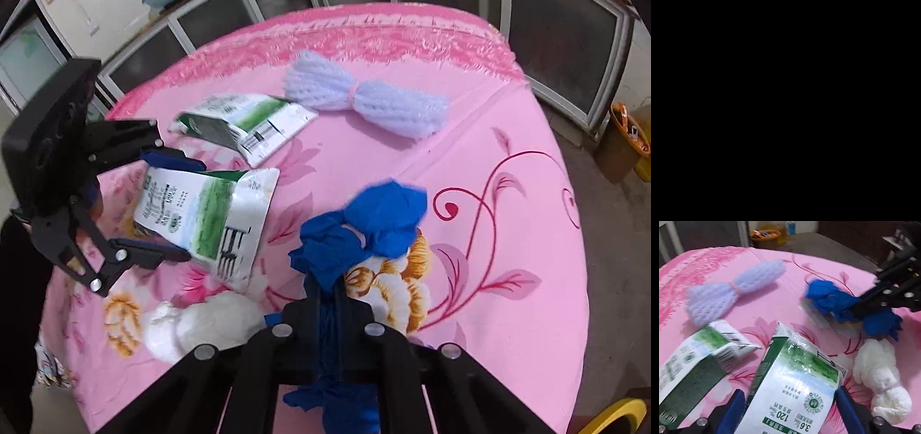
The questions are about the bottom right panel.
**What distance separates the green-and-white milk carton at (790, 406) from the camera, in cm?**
Its depth is about 9.6 centimetres.

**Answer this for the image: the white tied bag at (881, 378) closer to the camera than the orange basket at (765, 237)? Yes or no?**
Yes

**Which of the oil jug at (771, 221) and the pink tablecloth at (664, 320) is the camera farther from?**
I think the oil jug.

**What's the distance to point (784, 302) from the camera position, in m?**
It's roughly 0.213 metres from the lens.

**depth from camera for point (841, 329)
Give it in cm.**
18.7 centimetres or so.

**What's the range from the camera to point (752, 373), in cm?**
Looks like 15.0 centimetres.

